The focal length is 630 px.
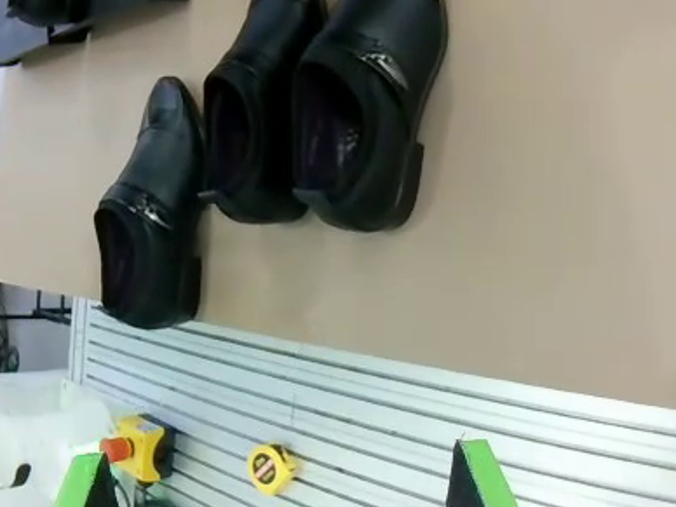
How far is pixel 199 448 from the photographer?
0.845m

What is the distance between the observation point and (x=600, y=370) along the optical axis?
0.417m

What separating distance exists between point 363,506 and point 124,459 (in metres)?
0.361

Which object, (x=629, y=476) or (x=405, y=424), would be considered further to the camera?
(x=405, y=424)

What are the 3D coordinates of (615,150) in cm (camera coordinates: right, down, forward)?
(19.7, -7.3, 41.6)

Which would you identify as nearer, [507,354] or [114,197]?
[507,354]

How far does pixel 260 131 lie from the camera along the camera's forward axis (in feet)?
1.656

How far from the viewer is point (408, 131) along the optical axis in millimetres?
466

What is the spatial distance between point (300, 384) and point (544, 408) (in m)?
0.300

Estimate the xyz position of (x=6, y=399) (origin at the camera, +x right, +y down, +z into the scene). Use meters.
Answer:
(-1.092, 0.482, 1.855)

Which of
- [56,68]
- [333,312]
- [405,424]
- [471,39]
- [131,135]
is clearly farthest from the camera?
[56,68]

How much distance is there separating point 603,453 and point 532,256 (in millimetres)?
222

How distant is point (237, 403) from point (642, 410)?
0.502 m

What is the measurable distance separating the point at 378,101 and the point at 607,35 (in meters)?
0.179

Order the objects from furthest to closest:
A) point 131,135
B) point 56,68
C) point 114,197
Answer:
point 56,68
point 131,135
point 114,197

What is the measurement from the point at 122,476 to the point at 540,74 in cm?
81.5

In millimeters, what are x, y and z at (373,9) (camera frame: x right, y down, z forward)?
(30, -187, 462)

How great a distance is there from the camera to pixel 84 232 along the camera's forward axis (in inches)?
31.22

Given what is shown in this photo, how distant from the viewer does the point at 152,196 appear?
1.975 ft

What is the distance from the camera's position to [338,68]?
44.2cm

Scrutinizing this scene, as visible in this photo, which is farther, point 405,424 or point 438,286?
point 405,424

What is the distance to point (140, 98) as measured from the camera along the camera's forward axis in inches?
28.81

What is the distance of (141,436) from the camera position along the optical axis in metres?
0.834
